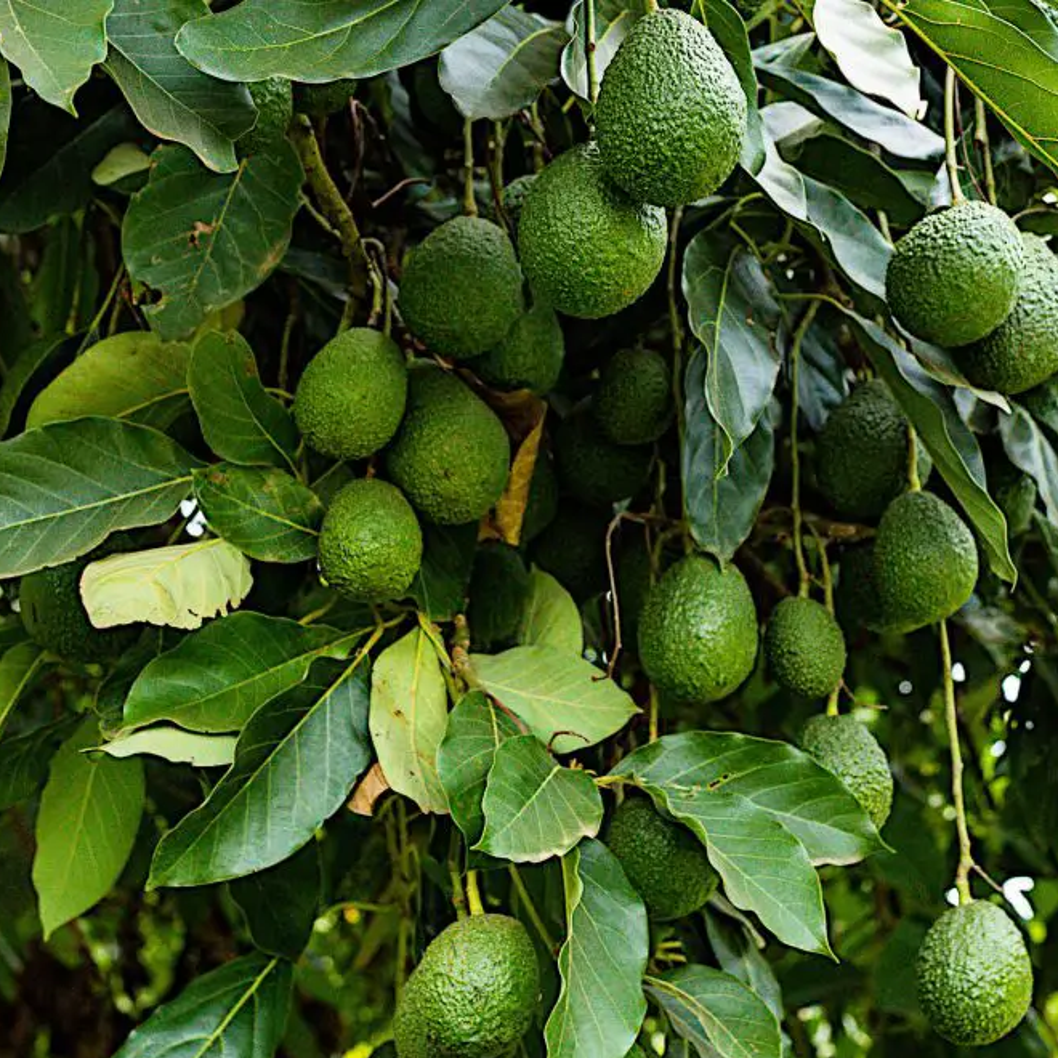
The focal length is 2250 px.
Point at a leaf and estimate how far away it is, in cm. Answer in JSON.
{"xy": [42, 500], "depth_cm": 117.3}
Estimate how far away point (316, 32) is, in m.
1.061
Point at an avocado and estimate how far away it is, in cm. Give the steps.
Position in the image: (587, 238)
Edge pixels: (553, 161), (621, 310)
Size in pixels = sqrt((621 - 553)^2 + (310 - 161)^2) = 164 px
True size ≈ 7.8 cm
Depth = focal length * true size / size in pixels = 2250 * 7.8 / 164 = 107.0 cm
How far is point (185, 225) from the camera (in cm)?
120.3
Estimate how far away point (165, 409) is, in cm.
127.5
